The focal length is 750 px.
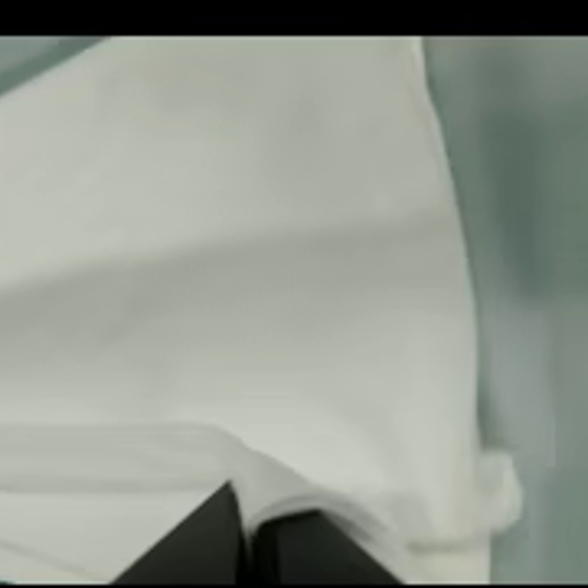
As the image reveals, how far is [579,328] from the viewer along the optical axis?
18.9 centimetres

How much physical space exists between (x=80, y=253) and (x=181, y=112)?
0.188 feet

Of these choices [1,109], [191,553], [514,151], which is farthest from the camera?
[1,109]

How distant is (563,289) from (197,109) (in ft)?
0.372

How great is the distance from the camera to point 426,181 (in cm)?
20.1

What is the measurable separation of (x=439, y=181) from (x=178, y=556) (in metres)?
0.117

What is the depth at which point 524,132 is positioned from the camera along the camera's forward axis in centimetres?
18.7

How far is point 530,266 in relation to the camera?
0.632 feet

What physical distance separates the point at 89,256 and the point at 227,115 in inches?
2.56

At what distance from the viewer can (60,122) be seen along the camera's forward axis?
248 millimetres

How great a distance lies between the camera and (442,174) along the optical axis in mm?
199

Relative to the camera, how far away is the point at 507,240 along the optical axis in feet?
0.637

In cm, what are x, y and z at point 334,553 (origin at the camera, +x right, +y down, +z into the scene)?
(0.8, 5.0, 14.0)

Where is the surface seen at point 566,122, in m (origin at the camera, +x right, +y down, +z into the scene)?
(0.063, -0.039, 0.181)

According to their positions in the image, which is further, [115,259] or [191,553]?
[115,259]

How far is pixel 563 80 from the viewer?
0.180 m

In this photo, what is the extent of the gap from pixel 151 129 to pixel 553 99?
11.5 cm

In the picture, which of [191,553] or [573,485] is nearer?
[191,553]

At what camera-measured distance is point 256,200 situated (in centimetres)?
21.8

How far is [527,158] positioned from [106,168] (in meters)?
0.128

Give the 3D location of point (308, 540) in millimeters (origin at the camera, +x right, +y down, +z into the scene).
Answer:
(3, 49, 147)

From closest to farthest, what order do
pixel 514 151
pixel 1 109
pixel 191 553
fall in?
pixel 191 553, pixel 514 151, pixel 1 109
